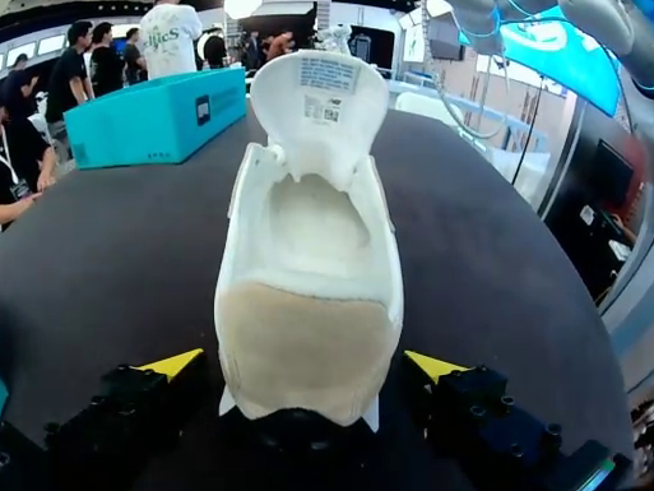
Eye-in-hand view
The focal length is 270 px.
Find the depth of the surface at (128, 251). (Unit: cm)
approximately 22.5cm
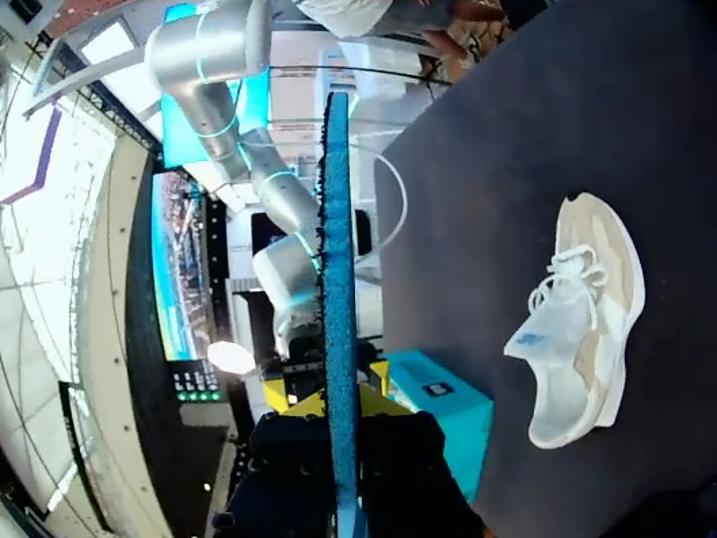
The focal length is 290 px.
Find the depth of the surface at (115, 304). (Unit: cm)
approximately 395.1cm
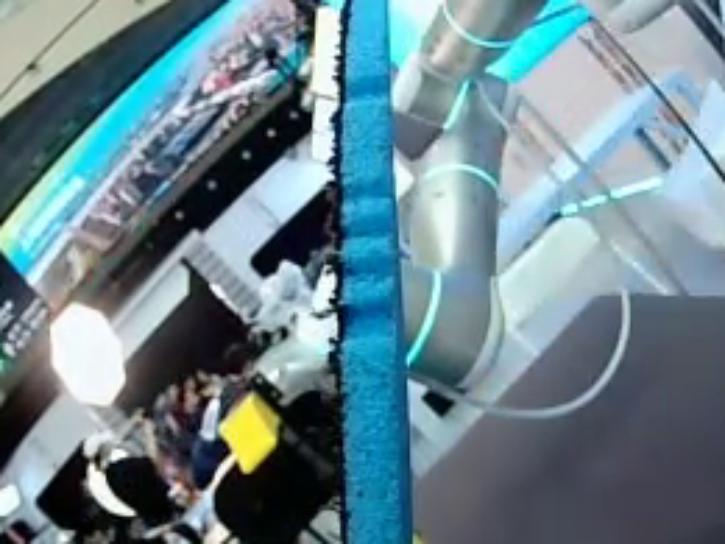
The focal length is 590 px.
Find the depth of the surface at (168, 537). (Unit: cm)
approximately 205.3cm
